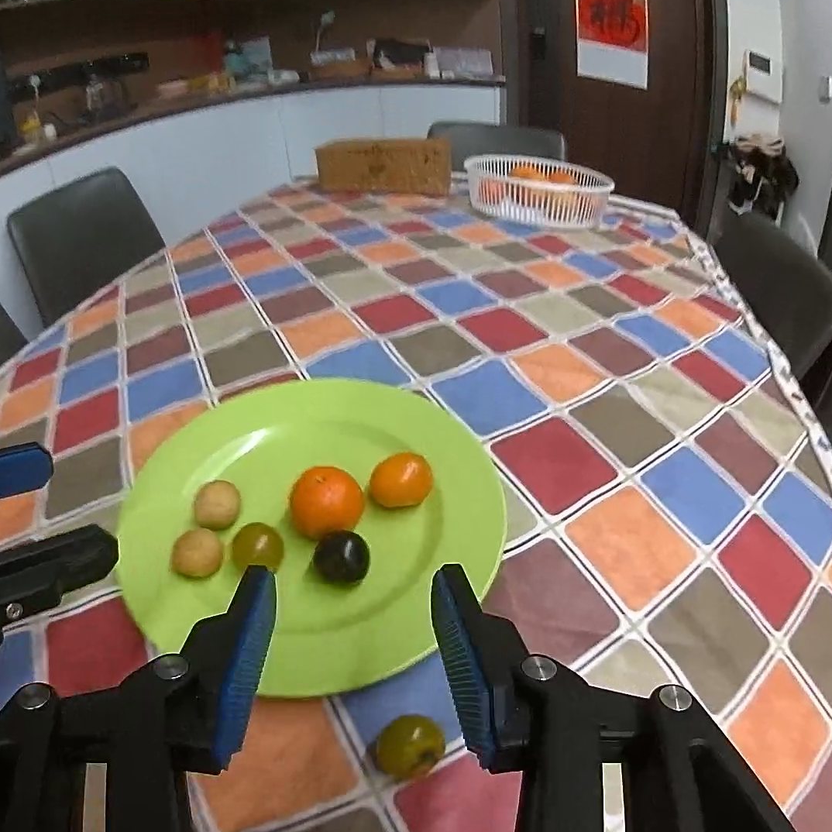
Question: Against the green plate at <339, 637>, is the checkered cloth at <688, 538> positioned right or left in this shot?
Answer: Right

Question: Is a finger opening of 0.67 inches wide enough for the dark fruit at <344, 559>?
Answer: Nope

Question: Is the white basket at <538, 203> to the right of the dark fruit at <344, 559> or to the left of it, in the image?
Answer: Right

Question: Which way, closer to the camera or farther from it, must the white basket at <538, 203> be carried to arrive at the dark fruit at <344, 559>?
Answer: Closer

Question: which direction does the white basket at <538, 203> need to be dragged to reach the green fruit at <408, 748>, right or left?
Answer: Left

